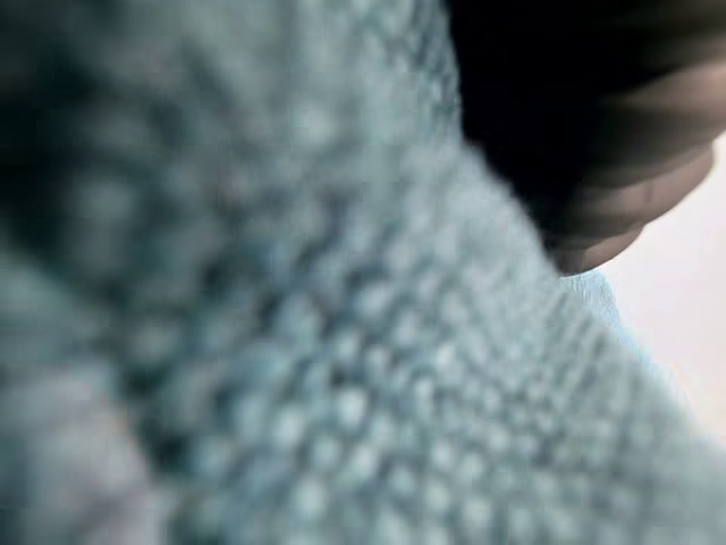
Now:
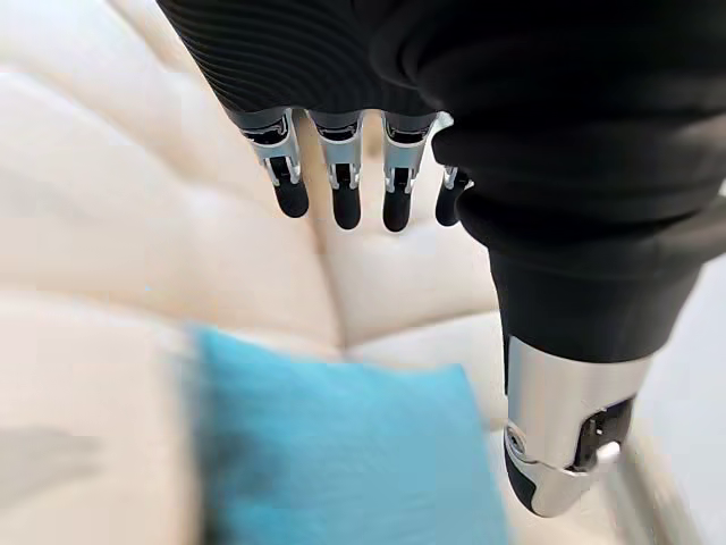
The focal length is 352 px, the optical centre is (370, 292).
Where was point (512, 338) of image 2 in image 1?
on the gripper
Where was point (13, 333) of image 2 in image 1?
out of view
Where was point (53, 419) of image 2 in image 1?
out of view
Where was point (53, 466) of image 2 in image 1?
out of view
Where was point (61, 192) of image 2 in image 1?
out of view
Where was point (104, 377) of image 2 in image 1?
out of view
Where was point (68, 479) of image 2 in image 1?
out of view
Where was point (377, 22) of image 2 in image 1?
moved
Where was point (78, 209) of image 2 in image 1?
out of view
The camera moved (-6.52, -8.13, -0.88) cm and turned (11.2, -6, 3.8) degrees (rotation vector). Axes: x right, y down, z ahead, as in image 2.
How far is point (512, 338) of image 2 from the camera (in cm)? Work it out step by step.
Same point in image 1: it moves with the camera, so can't triangulate
Estimated depth ≈ 7.0 cm
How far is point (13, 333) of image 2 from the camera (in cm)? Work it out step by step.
Same point in image 1: out of view, so can't triangulate
Estimated depth ≈ 19.3 cm
